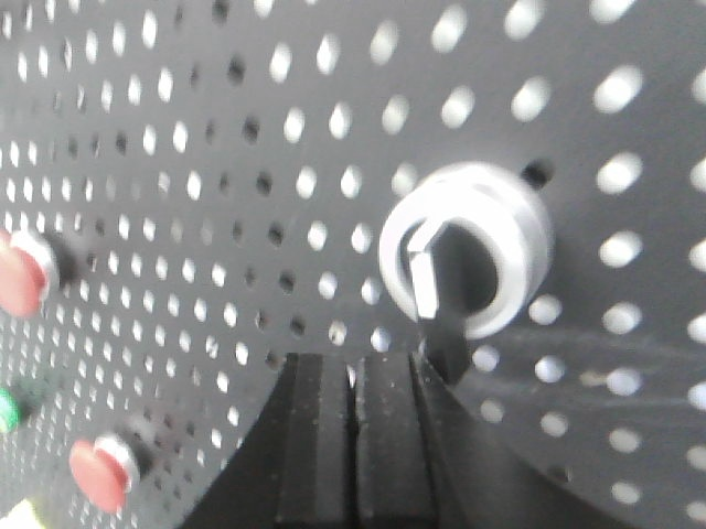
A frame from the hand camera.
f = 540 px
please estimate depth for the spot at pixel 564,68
About 0.123 metres
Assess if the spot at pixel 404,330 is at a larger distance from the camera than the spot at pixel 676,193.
Yes
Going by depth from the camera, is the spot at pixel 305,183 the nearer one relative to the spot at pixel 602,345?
No
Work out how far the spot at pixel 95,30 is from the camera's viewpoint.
About 0.202 metres
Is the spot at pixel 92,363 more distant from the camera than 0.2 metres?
Yes
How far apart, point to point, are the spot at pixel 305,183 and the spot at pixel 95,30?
About 0.103 metres
